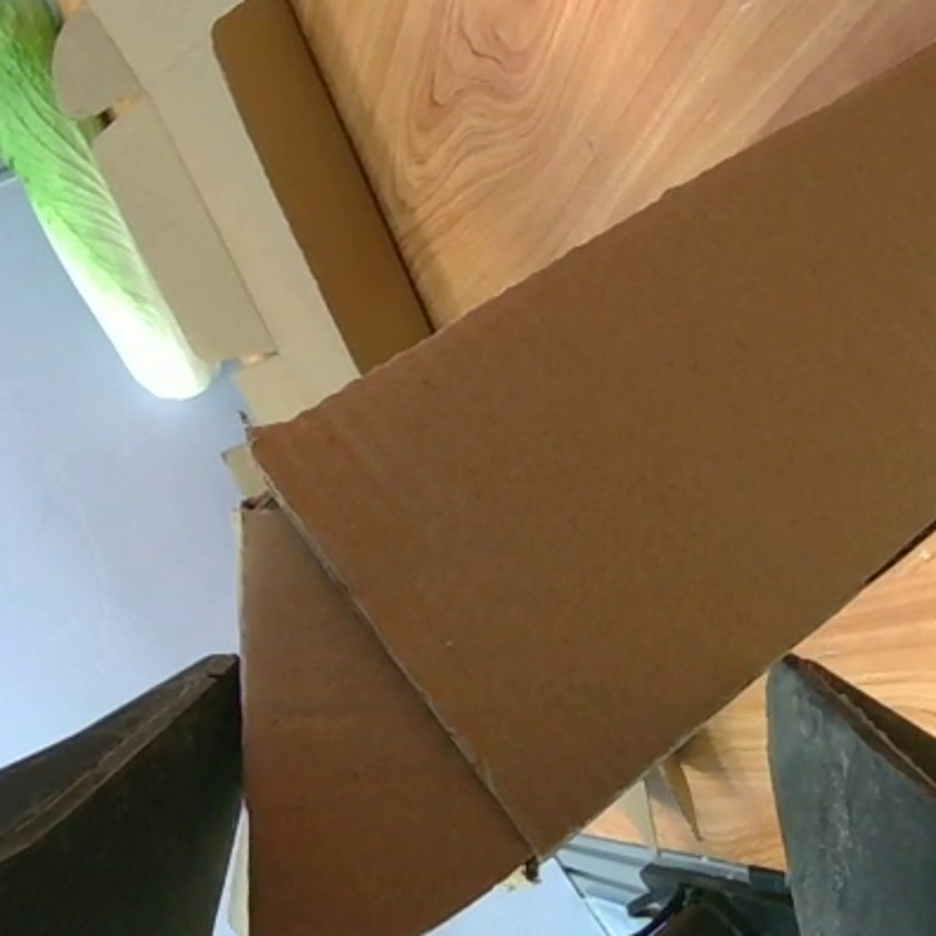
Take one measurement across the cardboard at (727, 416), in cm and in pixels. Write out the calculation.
Real span ~ 5.9 cm
Endpoints: (585, 247), (866, 581)
Apparent span = sqrt((866 - 585)**2 + (581 - 247)**2) = 436 px
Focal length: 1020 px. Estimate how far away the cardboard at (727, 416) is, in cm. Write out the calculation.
Depth = focal length * real span / apparent span = 1020 * 5.9 / 436 = 13.8 cm
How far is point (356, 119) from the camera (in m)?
0.444
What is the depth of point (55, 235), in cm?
74.8
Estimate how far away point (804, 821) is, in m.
0.125
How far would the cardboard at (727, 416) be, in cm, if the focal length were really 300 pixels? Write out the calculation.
Depth = focal length * real span / apparent span = 300 * 5.9 / 436 = 4.1 cm
